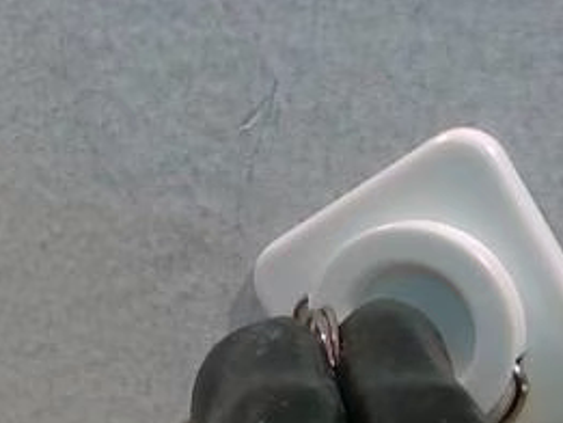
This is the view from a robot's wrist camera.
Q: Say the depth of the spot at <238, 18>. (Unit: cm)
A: 13.2 cm
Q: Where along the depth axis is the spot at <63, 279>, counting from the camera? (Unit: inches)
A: 6.1 in
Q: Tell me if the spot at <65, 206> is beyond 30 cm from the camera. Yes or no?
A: no
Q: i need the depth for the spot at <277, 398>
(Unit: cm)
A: 7.7 cm
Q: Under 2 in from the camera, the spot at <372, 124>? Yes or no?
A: no
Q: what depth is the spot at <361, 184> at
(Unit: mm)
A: 123 mm
